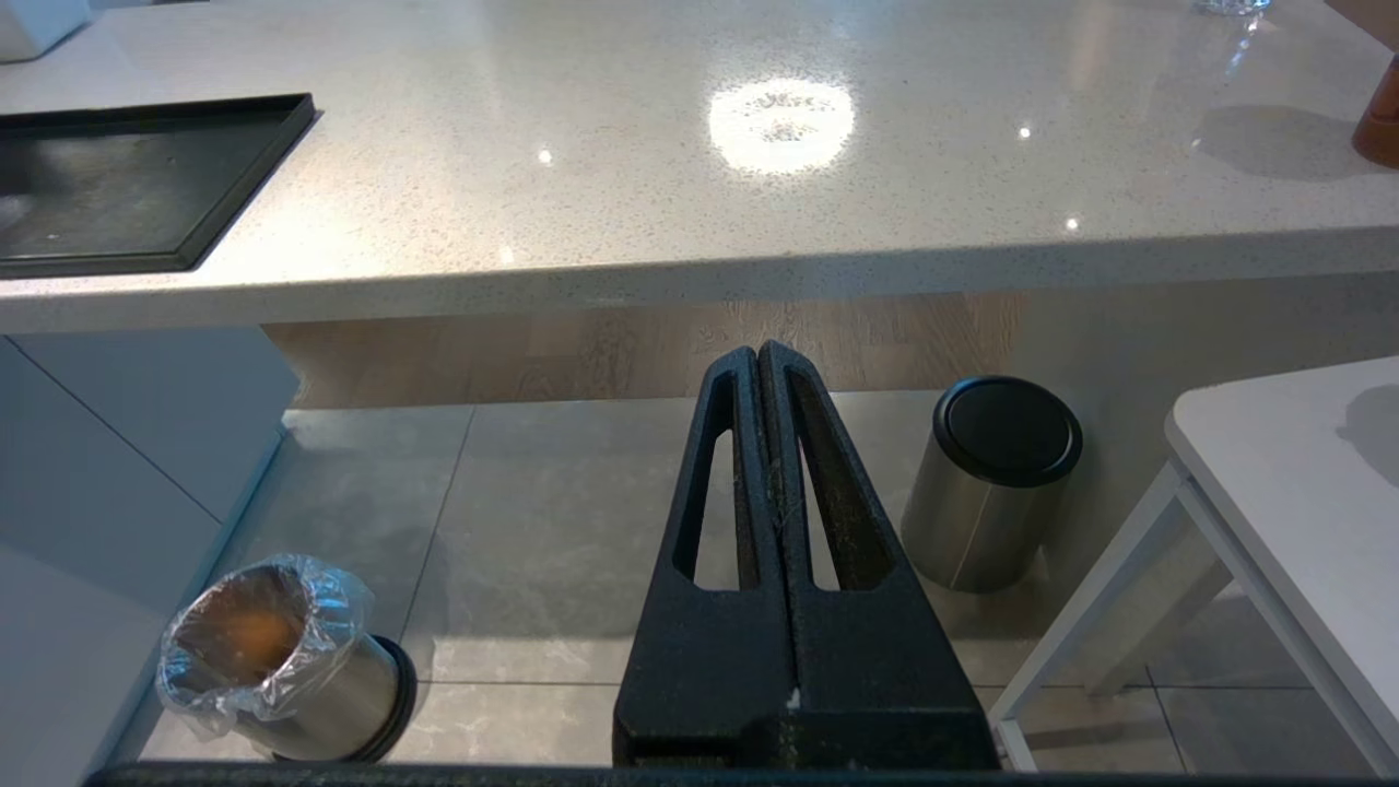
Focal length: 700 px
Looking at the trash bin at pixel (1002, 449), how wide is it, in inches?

about 7.5 in

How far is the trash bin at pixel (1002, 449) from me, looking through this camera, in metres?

about 0.967 m

